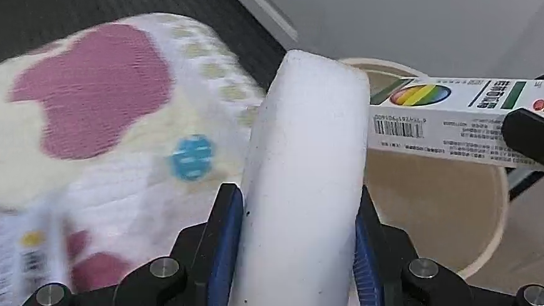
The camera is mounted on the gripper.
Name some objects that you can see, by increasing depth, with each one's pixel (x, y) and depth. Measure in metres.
- blue round object: [192, 158], 0.246 m
- beige plastic bin: [453, 212], 0.440 m

